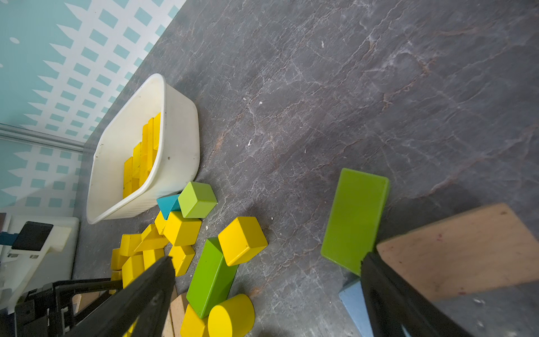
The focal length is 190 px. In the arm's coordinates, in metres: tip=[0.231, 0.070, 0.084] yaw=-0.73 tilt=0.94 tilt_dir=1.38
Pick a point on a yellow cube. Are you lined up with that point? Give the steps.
Yellow cube: pixel (242, 239)
Spot straight below the gripper: (320, 253)
Error right in the image ≈ -0.058 m
Error up in the image ≈ 0.010 m
Image right, in the arm's axes = (cos(yaw), sin(yaw)) = (cos(-0.73), sin(-0.73)) = (0.745, -0.667)
Image up, in the arm's axes = (-sin(yaw), cos(yaw)) = (0.667, 0.745)
Move = error right × image right + error up × image up = -0.058 × (0.745, -0.667) + 0.010 × (0.667, 0.745) = (-0.037, 0.046) m
Goal = tip + move = (0.231, 0.070) + (-0.037, 0.046) = (0.194, 0.116) m
Distance to move = √((-0.037)² + 0.046²) = 0.059 m
Lined up (within 0.02 m)? 0.059 ≥ 0.02, so no
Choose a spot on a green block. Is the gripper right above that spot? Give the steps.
Green block: pixel (362, 192)
Spot straight below the gripper: (320, 253)
Error right in the image ≈ 0.041 m
Error up in the image ≈ 0.040 m
Image right, in the arm's axes = (cos(yaw), sin(yaw)) = (cos(-0.73), sin(-0.73)) = (0.745, -0.667)
Image up, in the arm's axes = (-sin(yaw), cos(yaw)) = (0.667, 0.745)
Move = error right × image right + error up × image up = 0.041 × (0.745, -0.667) + 0.040 × (0.667, 0.745) = (0.057, 0.002) m
Goal = tip + move = (0.231, 0.070) + (0.057, 0.002) = (0.288, 0.072) m
Distance to move = √(0.057² + 0.002²) = 0.057 m
Lined up (within 0.02 m)? 0.057 ≥ 0.02, so no
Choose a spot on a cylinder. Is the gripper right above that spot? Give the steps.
Cylinder: pixel (231, 320)
Spot straight below the gripper: (320, 253)
Error right in the image ≈ -0.069 m
Error up in the image ≈ -0.050 m
Image right, in the arm's axes = (cos(yaw), sin(yaw)) = (cos(-0.73), sin(-0.73)) = (0.745, -0.667)
Image up, in the arm's axes = (-sin(yaw), cos(yaw)) = (0.667, 0.745)
Move = error right × image right + error up × image up = -0.069 × (0.745, -0.667) + (-0.050) × (0.667, 0.745) = (-0.085, 0.009) m
Goal = tip + move = (0.231, 0.070) + (-0.085, 0.009) = (0.146, 0.079) m
Distance to move = √((-0.085)² + 0.009²) = 0.085 m
Lined up (within 0.02 m)? 0.085 ≥ 0.02, so no
